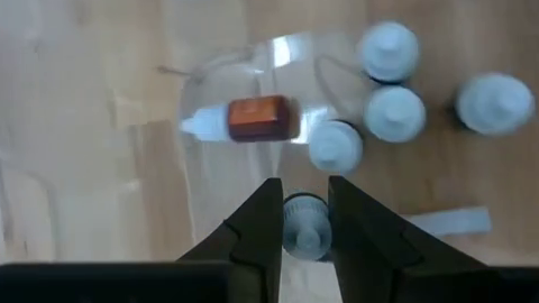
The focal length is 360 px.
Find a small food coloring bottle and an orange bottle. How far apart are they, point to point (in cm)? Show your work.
Small food coloring bottle: at (307, 229), depth ≈ 9.4 cm
Orange bottle: at (250, 119), depth ≈ 15.4 cm
Gap across the image ≈ 3.6 cm
Depth gap = 15.4 − 9.4 = 6.0 cm
Straight-line distance = √(gap across the image² + depth gap²) = √(3.6² + 6.0²) = 7.0 cm
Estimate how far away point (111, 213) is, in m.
0.196
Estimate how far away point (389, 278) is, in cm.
6.1
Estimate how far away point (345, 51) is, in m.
0.157
